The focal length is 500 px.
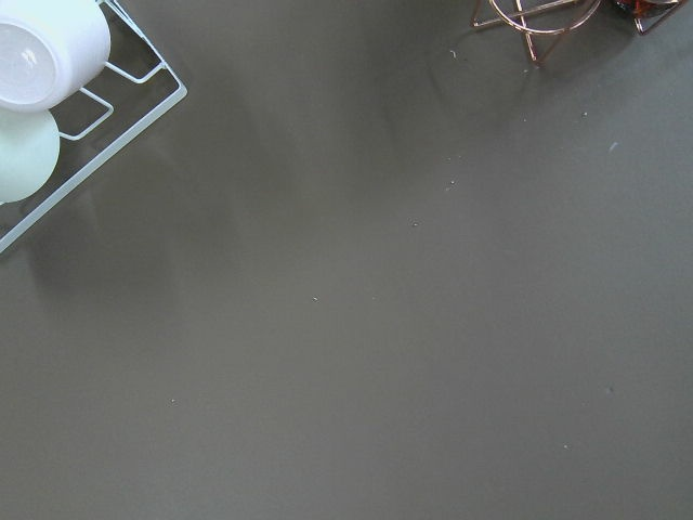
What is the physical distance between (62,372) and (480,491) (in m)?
0.369

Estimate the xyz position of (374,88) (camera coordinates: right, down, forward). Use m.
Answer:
(0.023, -0.146, 0.421)

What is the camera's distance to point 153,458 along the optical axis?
0.430 m

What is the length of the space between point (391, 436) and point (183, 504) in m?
0.187

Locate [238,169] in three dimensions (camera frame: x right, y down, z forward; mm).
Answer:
(-92, -79, 427)

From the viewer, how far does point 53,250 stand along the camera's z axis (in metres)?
0.435

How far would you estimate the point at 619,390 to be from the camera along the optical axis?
1.344ft

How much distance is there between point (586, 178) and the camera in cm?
41.2

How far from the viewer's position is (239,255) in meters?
0.427

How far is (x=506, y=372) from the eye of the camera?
0.415m

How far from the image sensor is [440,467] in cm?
41.8

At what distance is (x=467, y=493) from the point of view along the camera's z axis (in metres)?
0.416

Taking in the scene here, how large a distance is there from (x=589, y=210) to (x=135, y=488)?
447 millimetres

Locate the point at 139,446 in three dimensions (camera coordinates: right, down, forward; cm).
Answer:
(-17.8, 15.7, 43.0)

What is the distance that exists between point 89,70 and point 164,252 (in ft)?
0.512

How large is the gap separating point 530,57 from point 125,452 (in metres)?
0.475

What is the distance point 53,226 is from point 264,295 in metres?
0.194

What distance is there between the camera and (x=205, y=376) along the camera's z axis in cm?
42.8
